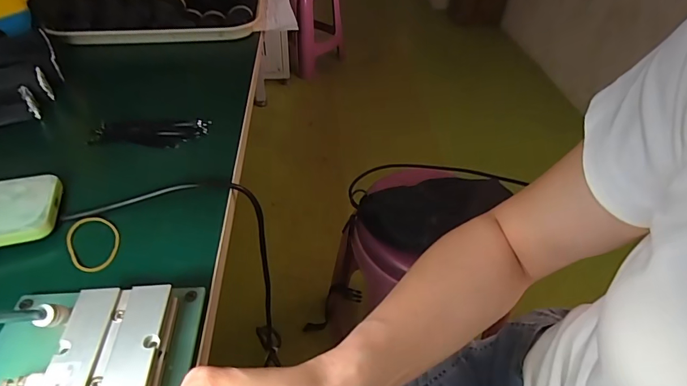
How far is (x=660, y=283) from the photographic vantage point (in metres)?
0.19

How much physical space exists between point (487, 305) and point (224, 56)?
0.51 m

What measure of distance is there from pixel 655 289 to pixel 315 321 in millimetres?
974

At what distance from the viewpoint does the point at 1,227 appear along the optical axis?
30.5 centimetres

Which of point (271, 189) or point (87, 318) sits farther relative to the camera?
point (271, 189)

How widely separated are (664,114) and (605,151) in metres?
0.04

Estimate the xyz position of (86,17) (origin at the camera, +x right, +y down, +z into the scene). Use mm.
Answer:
(-344, -235, 554)

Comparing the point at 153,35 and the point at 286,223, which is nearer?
the point at 153,35

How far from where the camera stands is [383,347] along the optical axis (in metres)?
0.24

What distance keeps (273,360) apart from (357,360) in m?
0.43

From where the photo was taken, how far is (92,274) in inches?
11.80

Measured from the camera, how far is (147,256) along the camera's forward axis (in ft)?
1.04

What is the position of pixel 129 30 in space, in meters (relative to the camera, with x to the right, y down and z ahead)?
(-0.292, -0.221, 0.564)

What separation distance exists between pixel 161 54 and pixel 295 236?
2.608 ft

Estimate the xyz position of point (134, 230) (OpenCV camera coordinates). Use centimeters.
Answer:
(-16.9, 3.0, 33.4)

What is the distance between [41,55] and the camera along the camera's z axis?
18.82 inches

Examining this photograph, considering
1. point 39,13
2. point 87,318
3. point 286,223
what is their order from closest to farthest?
point 87,318, point 39,13, point 286,223

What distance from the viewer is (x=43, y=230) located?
312 millimetres

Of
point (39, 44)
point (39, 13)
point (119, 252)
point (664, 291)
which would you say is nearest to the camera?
point (664, 291)

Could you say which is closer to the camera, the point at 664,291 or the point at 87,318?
the point at 664,291

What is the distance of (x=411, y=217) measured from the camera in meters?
0.68

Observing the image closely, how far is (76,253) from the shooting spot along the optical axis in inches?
12.33

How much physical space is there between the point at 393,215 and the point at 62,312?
50.3 centimetres
